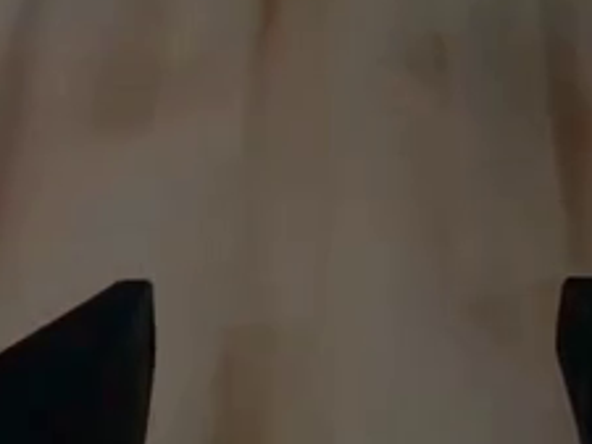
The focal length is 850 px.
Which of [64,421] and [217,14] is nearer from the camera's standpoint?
[64,421]

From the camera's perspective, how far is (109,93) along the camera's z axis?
0.422m

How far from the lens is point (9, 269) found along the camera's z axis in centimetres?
37.5

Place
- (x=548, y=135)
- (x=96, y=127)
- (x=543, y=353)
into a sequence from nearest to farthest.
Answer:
(x=543, y=353) → (x=548, y=135) → (x=96, y=127)

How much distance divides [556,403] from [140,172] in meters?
0.205

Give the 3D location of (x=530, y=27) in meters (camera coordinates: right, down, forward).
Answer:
(0.111, -0.092, 0.400)

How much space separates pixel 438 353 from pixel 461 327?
1.4 centimetres

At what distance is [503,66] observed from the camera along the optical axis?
0.390 m

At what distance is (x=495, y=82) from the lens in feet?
1.265

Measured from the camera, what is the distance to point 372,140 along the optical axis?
38.0 cm

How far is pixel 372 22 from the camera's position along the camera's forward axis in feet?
1.375

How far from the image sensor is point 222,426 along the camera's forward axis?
32.0cm

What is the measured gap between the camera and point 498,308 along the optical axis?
32.7cm

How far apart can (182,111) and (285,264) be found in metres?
0.101

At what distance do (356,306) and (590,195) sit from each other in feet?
0.346

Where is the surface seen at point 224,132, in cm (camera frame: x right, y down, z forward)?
(-3.3, -4.2, 39.7)

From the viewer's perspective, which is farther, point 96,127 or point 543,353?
point 96,127

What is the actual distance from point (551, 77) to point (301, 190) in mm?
124

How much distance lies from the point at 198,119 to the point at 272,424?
155 millimetres

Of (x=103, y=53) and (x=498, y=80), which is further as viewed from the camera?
(x=103, y=53)

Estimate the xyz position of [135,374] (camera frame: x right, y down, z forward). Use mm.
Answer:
(-18, 17, 97)

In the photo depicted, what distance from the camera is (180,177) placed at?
38.6 centimetres

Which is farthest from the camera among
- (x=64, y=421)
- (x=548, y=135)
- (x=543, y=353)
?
(x=548, y=135)
